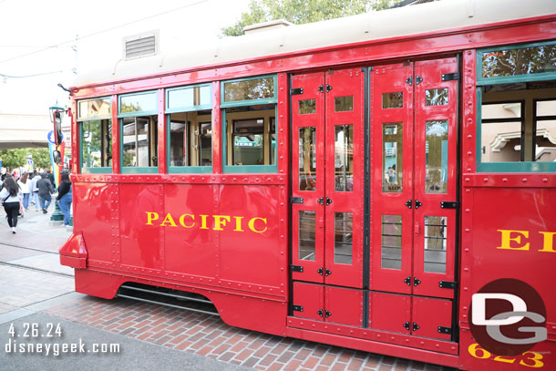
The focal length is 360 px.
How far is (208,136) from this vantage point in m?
4.18

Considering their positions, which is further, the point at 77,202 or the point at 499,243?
the point at 77,202

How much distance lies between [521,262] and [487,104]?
1413 mm

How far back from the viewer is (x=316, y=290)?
11.4ft

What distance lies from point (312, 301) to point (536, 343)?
179cm

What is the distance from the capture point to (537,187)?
8.84 ft

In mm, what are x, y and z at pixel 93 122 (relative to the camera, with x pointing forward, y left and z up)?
(4965, 2520, 859)

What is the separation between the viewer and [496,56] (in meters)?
2.85

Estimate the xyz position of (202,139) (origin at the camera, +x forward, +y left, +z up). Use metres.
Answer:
(4.35, 0.90, 0.56)

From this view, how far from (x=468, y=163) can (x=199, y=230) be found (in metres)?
2.73

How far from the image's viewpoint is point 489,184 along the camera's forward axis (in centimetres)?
284

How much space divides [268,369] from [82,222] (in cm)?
328

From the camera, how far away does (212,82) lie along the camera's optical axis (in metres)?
3.89

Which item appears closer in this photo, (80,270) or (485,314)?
(485,314)

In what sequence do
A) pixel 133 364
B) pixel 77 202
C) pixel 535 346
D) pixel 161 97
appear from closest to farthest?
1. pixel 535 346
2. pixel 133 364
3. pixel 161 97
4. pixel 77 202

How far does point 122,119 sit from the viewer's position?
456 cm

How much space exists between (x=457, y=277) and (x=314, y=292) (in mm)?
1266

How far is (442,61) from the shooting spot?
9.93 ft

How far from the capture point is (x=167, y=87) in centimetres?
418

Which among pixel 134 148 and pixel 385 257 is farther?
pixel 134 148

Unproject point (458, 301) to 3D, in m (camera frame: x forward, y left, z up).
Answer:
(3.00, -1.48, -0.95)

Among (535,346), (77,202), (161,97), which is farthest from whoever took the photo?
(77,202)

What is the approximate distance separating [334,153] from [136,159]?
2.59 m
